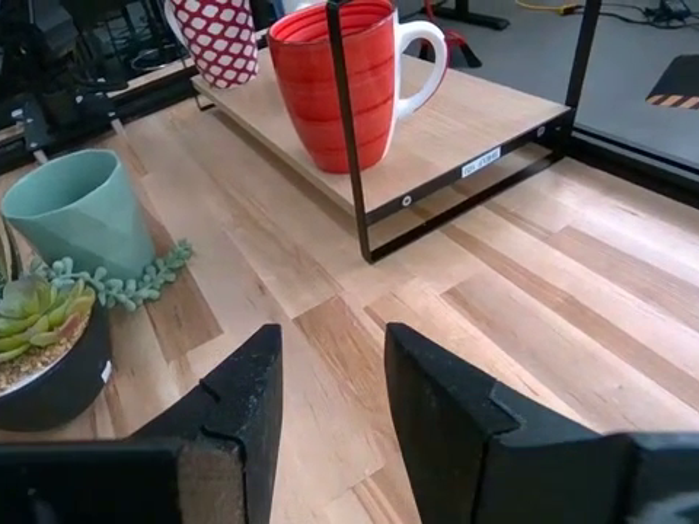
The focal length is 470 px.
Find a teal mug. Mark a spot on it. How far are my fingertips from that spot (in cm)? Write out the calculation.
Where the fingertips would meet: at (338, 343), depth: about 10.9 cm
Teal mug: at (69, 220), depth: about 31.3 cm
Forward = object depth - fingertip depth = 31.3 - 10.9 = 20.4 cm
Right of the fingertips: about -15.9 cm
Down from the fingertips: about -4.7 cm
Total distance = sqrt(forward^2 + right^2 + down^2) = sqrt(20.4^2 + (-15.9)^2 + (-4.7)^2) = 26.3 cm
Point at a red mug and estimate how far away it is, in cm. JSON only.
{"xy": [376, 37], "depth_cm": 28.8}
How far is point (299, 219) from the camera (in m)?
0.410
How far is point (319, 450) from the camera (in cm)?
25.3
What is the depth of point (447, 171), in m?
0.338
